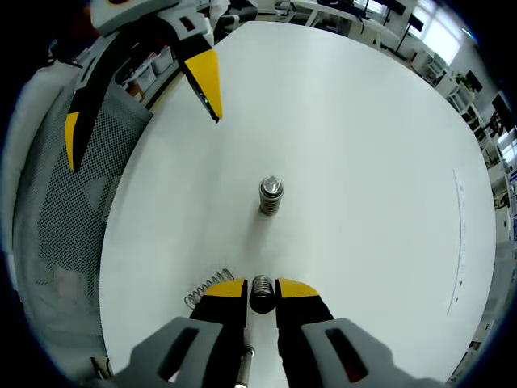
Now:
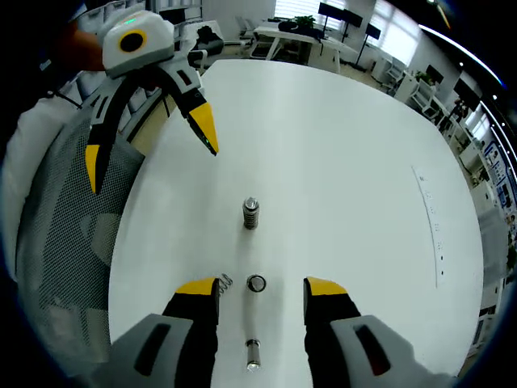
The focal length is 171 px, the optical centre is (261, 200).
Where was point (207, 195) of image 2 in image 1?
[218, 165]
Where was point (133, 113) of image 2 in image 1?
[158, 75]
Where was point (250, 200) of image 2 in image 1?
[271, 179]
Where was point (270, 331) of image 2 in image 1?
[271, 337]
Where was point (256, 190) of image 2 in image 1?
[281, 165]
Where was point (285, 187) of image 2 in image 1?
[317, 167]
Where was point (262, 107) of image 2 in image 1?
[296, 70]
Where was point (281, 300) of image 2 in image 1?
hidden
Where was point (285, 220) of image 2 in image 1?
[312, 208]
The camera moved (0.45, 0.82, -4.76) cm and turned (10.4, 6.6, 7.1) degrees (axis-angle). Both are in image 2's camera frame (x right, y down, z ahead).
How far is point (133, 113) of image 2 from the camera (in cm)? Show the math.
In image 1: (158, 75)
Lens distortion: too large to triangulate
Estimated depth ≈ 125.8 cm
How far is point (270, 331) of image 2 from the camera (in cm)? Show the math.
In image 1: (271, 337)
Lens distortion: too large to triangulate
Estimated depth ≈ 15.3 cm
